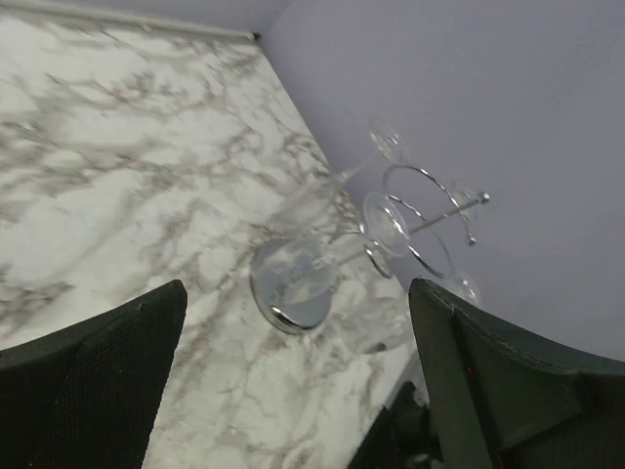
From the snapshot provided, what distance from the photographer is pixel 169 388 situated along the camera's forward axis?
40.3 cm

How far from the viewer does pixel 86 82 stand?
0.483 m

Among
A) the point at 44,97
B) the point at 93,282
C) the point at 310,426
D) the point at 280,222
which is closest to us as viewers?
the point at 93,282

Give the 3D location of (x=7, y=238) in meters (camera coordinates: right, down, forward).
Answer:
(-0.290, -0.001, 0.355)

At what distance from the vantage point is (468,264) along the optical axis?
2.548 feet

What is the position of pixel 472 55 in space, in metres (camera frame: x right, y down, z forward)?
(0.270, -0.319, 0.658)

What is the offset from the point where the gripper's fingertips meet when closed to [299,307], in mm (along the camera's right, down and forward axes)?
(-17, 80, 412)

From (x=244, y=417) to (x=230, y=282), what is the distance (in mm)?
168

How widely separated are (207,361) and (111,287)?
0.441 feet

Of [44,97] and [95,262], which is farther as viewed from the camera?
[44,97]

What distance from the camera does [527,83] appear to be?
62.5 cm

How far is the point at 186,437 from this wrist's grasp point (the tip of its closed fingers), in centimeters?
33.4

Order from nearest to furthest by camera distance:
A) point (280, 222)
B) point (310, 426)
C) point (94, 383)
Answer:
point (94, 383) < point (310, 426) < point (280, 222)

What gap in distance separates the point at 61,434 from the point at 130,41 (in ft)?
2.077

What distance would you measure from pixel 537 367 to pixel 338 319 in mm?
581

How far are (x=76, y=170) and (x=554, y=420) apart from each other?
0.491 metres

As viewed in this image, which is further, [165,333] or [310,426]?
[310,426]

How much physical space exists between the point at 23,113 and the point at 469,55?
0.661 metres

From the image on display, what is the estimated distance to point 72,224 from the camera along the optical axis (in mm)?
401

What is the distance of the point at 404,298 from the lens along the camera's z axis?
808 mm

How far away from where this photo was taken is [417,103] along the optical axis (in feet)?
2.395

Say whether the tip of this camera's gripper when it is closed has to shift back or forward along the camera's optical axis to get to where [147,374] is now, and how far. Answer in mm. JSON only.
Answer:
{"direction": "back", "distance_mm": 36}

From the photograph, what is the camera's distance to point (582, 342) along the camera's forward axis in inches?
27.83

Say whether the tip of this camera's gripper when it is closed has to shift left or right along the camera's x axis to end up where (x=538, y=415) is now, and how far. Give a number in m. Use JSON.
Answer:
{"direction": "right", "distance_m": 0.046}

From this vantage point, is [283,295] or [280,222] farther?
[280,222]

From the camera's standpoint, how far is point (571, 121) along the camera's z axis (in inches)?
23.98

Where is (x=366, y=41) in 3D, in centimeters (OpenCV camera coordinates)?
(9.9, -38.7, 74.4)
